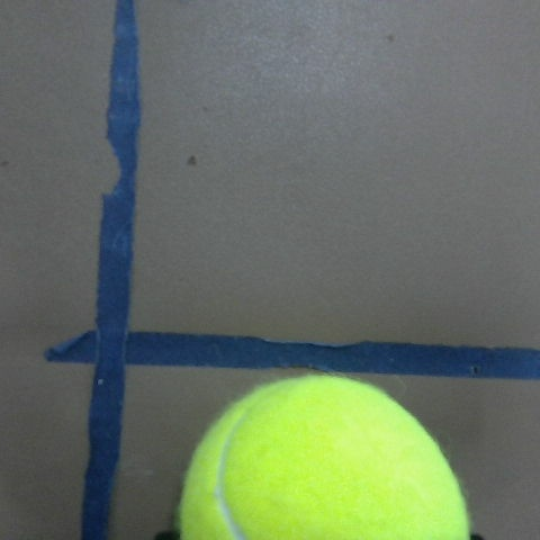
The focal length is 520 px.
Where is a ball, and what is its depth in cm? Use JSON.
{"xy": [316, 456], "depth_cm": 13.0}
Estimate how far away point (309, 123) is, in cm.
16.4
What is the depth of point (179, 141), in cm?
16.0
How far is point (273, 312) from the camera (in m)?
0.162
